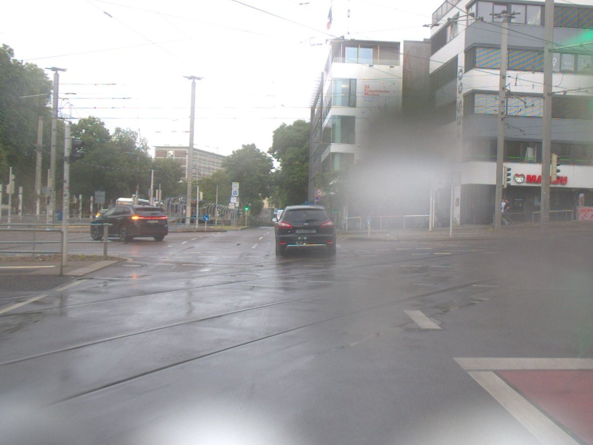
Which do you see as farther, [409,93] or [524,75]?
[409,93]

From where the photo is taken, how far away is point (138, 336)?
835 centimetres

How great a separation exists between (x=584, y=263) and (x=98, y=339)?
43.3 feet

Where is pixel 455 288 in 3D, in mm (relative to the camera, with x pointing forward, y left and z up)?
(13027, -3006, -1188)

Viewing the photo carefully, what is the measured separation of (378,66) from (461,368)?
2199 inches

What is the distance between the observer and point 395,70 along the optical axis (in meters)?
60.5

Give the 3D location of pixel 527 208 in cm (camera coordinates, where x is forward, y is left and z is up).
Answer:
(4993, -1687, 95)

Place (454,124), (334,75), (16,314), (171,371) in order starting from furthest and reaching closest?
(334,75) > (454,124) > (16,314) > (171,371)

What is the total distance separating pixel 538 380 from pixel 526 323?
10.3 feet

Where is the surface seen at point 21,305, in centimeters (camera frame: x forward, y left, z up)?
(1074, 413, -119)

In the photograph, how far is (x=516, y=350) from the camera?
759cm

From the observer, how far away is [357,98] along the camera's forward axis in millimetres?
60474

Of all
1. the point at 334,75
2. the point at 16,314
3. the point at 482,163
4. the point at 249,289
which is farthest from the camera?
the point at 334,75

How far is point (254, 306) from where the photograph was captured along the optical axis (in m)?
10.7

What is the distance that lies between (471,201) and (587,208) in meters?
13.1

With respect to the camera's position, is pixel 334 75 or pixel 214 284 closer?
pixel 214 284

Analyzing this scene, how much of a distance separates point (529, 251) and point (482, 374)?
50.0 feet

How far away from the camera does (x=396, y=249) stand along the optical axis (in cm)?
2231

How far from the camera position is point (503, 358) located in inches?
286

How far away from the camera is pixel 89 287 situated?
13.3 m

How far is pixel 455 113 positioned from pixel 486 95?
4.43 metres

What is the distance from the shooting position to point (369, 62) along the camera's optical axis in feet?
199

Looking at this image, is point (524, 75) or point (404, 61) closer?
point (524, 75)
